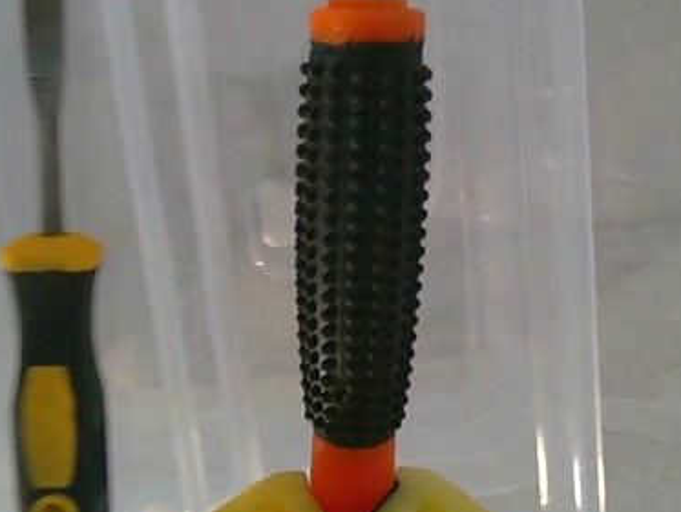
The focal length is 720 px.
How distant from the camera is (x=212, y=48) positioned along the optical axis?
0.23 metres

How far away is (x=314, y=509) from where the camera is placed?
82mm

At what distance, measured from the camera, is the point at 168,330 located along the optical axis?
0.25 m

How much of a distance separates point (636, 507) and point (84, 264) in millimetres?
231

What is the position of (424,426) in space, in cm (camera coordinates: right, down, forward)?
(3.0, 6.2, 26.0)

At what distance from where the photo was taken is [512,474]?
0.27 metres

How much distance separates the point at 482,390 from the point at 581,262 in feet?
0.19

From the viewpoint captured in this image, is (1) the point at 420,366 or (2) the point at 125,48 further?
(1) the point at 420,366

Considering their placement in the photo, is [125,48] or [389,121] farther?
[125,48]

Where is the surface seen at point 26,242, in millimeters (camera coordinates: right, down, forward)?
(-55, -2, 124)

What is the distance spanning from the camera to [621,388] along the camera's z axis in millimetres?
259

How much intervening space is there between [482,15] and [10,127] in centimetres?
15.9

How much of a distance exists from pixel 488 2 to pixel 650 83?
2.39 inches

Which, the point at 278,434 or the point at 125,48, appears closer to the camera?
the point at 125,48

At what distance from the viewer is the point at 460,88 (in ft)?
0.77

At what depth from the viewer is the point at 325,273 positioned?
0.08 metres

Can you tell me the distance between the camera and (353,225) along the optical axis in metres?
0.08

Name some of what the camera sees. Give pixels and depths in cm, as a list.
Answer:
- studded screwdriver [362, 249]: 7.6 cm
